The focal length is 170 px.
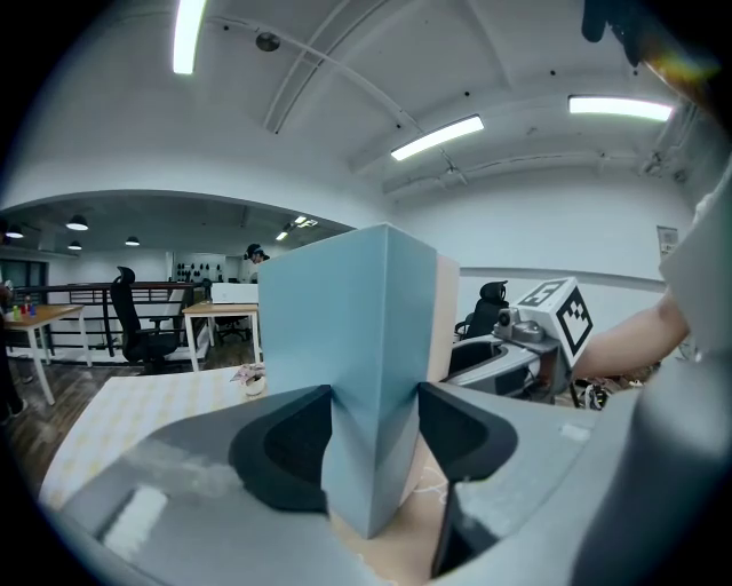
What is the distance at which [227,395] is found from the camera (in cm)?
33.6

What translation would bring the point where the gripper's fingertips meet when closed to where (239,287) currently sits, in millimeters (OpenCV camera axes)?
(-1633, -209, 1694)

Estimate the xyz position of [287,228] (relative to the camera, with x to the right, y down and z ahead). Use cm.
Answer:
(-260.2, -221.1, 475.0)

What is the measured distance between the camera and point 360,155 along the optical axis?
8.519ft

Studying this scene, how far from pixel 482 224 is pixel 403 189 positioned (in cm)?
171.8

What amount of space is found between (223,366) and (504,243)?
425.0 cm

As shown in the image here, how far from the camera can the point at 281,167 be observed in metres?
2.023

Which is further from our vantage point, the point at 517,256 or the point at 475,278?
the point at 475,278

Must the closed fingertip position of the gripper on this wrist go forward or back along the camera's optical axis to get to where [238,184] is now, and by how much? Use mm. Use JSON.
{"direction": "forward", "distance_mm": 1577}

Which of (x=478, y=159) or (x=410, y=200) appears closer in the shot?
(x=478, y=159)

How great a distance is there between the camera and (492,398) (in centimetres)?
6.7

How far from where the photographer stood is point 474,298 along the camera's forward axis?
2.687 metres

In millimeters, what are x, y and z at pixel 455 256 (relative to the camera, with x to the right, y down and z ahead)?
(1451, -765, 2813)

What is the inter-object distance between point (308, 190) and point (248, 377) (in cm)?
287.9

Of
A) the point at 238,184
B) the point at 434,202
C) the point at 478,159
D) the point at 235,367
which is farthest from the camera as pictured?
the point at 434,202

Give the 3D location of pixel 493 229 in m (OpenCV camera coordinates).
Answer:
(1.934, -1.143, 2.333)

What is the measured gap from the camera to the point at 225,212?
424.5 cm

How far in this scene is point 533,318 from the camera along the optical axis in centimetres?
15.6

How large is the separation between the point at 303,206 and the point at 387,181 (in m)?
1.957

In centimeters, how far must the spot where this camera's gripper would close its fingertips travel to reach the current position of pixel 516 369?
11.1

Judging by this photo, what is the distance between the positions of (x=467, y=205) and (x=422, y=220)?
905mm

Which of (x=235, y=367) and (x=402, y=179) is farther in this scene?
(x=402, y=179)

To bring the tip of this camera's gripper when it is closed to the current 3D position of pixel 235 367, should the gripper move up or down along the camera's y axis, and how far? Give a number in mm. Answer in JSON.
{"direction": "down", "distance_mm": 175}

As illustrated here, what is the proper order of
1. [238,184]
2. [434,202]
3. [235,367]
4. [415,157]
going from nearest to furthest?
[235,367]
[238,184]
[415,157]
[434,202]

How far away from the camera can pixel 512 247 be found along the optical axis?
7.075ft

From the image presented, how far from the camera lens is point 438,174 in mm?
2507

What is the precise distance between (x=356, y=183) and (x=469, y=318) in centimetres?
305.9
